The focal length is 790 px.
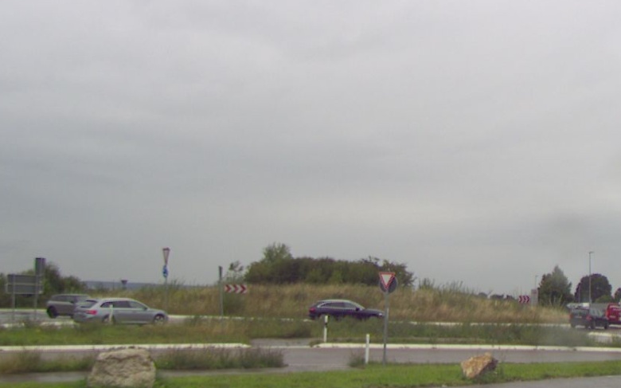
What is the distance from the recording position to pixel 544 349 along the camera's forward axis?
108 feet

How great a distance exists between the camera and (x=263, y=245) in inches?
3028

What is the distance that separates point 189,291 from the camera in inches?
2199

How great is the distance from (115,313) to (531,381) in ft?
100

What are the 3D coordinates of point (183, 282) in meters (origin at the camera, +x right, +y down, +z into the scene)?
(-9.77, 6.70, 62.87)

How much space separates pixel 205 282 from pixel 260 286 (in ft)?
15.3

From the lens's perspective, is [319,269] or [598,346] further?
[319,269]

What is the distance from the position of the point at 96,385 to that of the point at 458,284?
195 ft

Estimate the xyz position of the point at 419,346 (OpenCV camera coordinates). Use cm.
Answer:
(466, 630, 3320)

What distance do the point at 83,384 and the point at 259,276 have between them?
59083 millimetres

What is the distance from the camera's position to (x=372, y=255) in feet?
236

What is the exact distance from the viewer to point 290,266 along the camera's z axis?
67448mm

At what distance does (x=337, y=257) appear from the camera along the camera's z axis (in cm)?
7087

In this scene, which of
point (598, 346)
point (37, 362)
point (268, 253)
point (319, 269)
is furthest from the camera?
point (268, 253)

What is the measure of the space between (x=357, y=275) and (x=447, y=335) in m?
31.7

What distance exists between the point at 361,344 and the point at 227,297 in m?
19.8

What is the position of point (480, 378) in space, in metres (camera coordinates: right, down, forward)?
(2.84, 2.96, 12.84)

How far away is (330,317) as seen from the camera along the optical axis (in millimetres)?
39894

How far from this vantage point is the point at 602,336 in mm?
37773

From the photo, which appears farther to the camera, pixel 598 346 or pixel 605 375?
pixel 598 346

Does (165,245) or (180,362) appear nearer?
(180,362)

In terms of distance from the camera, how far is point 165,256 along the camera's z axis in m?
38.5

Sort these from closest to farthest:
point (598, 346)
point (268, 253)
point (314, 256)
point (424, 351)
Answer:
1. point (424, 351)
2. point (598, 346)
3. point (314, 256)
4. point (268, 253)
